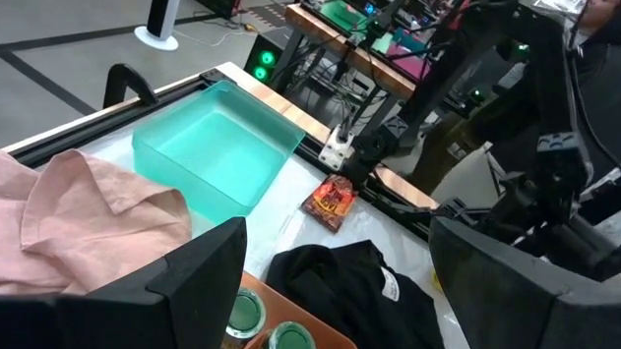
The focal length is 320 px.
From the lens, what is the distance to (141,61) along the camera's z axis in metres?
2.12

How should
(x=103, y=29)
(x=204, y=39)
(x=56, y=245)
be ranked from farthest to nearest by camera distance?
(x=204, y=39)
(x=103, y=29)
(x=56, y=245)

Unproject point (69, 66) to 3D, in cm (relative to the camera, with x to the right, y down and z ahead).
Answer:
(-133.6, -60.0, 176.3)

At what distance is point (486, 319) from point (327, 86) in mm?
2791

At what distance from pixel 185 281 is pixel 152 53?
2592mm

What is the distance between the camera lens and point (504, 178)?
0.47 metres

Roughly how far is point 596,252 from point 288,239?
0.41m

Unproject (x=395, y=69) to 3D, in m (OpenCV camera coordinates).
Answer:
(0.465, -0.577, 1.749)

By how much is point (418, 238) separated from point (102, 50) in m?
2.23

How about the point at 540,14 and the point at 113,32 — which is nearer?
the point at 540,14

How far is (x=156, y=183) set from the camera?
420mm

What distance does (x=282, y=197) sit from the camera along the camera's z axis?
0.57m

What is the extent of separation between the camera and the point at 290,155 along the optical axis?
0.67 meters

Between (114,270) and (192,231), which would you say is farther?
(192,231)

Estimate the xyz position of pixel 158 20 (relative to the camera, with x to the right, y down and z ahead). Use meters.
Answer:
(-1.118, -1.140, 2.352)

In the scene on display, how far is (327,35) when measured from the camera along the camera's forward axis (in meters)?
1.65

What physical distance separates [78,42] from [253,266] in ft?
7.29

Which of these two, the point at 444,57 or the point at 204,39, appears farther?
the point at 204,39

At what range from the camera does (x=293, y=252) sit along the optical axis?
1.373ft

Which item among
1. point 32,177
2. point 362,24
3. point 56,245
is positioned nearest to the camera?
point 56,245

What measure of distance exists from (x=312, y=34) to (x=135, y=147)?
1.45 m

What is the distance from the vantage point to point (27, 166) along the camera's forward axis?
36.7 centimetres

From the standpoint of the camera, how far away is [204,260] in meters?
0.07
